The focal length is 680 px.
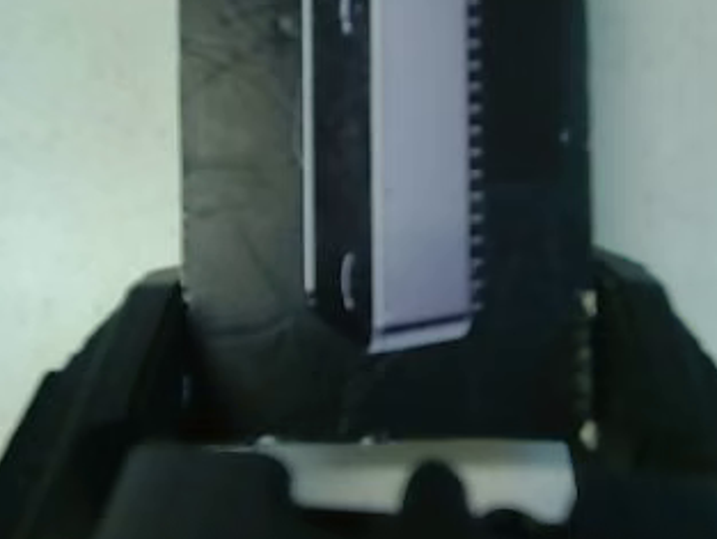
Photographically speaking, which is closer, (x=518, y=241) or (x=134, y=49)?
(x=518, y=241)

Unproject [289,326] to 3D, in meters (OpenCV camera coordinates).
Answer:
(-0.009, 0.008, 0.092)

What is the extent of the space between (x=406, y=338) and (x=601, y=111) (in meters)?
0.059

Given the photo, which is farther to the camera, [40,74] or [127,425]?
[40,74]

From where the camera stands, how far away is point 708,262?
0.115 m

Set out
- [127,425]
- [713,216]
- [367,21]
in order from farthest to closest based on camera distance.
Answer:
[713,216] → [367,21] → [127,425]

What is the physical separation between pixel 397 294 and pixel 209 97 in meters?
0.037

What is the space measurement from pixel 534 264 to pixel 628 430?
2.5cm

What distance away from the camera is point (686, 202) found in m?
0.117

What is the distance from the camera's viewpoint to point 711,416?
77 millimetres

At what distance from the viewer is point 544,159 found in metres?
0.094

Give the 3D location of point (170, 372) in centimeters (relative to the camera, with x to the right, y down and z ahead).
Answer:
(-2.4, 1.3, 8.7)

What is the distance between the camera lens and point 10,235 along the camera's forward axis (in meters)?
0.112

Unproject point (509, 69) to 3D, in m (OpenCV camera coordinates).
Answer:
(0.021, -0.027, 0.095)

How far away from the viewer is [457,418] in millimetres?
89

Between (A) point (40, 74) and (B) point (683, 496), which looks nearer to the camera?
(B) point (683, 496)

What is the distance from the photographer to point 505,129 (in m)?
0.094

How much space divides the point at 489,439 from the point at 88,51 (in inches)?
3.56

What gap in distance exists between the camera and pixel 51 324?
0.109 metres

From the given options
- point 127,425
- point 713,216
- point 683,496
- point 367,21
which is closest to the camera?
point 683,496

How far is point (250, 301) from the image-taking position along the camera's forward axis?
0.093 meters

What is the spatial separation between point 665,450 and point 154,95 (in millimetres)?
95

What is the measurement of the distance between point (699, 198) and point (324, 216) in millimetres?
68
